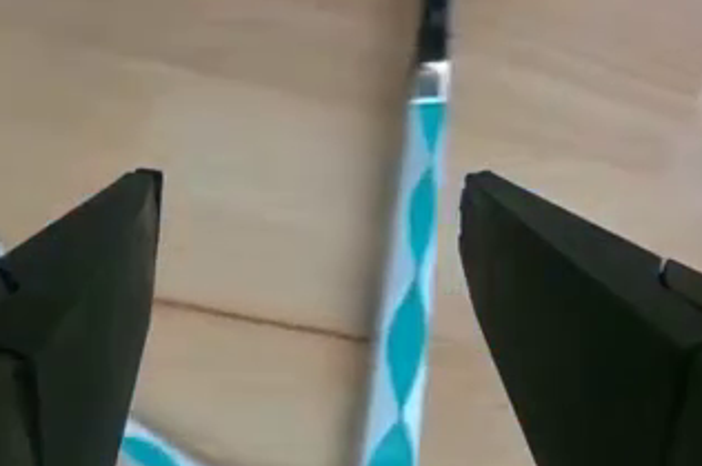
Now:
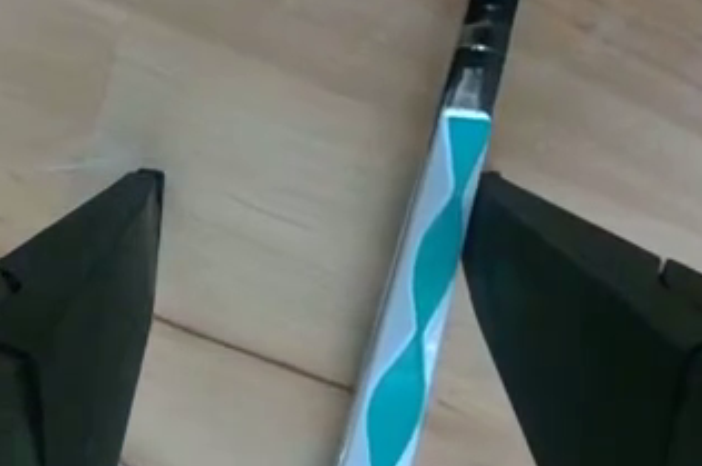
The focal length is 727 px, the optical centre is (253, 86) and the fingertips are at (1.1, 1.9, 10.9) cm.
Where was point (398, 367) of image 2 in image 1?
[403, 309]
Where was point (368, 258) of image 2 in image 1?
[361, 228]
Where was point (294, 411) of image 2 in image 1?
[311, 366]
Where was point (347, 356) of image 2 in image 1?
[357, 311]
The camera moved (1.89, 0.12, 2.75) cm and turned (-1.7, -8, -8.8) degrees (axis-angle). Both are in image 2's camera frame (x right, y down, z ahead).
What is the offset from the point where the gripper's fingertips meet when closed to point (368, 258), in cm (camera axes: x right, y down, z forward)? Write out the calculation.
Same point in image 1: (361, 228)
Lens distortion: small
Without the rotation = (361, 228) rotated by (1.7, 8, 8.8) degrees = (444, 233)
Shift in x = 444 − 368 = 76 px
Pixels from centre = 444 − 253 = 191 px
Depth = (focal length × move right − pixels from centre × move ahead) / shift = (727 × 1.89 − 191 × 2.75) / 76 = (1374.03 − 525.25) / 76 = 848.78 / 76 = 11.2 cm
Right of the camera = (x − centre x) × depth / focal length = (368 − 253) × 11.2 / 727 = 1.8 cm
Down from the camera = (y − centre y) × depth / focal length = (258 − 86) × 11.2 / 727 = 2.6 cm
Offset = (right, down, depth) − fingertips = (1.8, 2.6, 11.2) − (1.1, 1.9, 10.9) = (0.7, 0.7, 0.3) cm
If I closed now, would that point be between the fingertips? yes
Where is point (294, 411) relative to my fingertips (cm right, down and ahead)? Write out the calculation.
Same point in image 1: (311, 366)
Lens distortion: small
Without the rotation = (311, 366) rotated by (1.7, 8, 8.8) degrees = (371, 359)
Shift in x = 371 − 294 = 77 px
Pixels from centre = 371 − 253 = 118 px
Depth = (focal length × move right − pixels from centre × move ahead) / shift = (727 × 1.89 − 118 × 2.75) / 77 = (1374.03 − 324.5) / 77 = 1049.53 / 77 = 13.6 cm
Right of the camera = (x − centre x) × depth / focal length = (294 − 253) × 13.6 / 727 = 0.8 cm
Down from the camera = (y − centre y) × depth / focal length = (411 − 86) × 13.6 / 727 = 6.1 cm
Offset = (right, down, depth) − fingertips = (0.8, 6.1, 13.6) − (1.1, 1.9, 10.9) = (-0.3, 4.2, 2.7) cm
If I closed now, would that point be between the fingertips? no
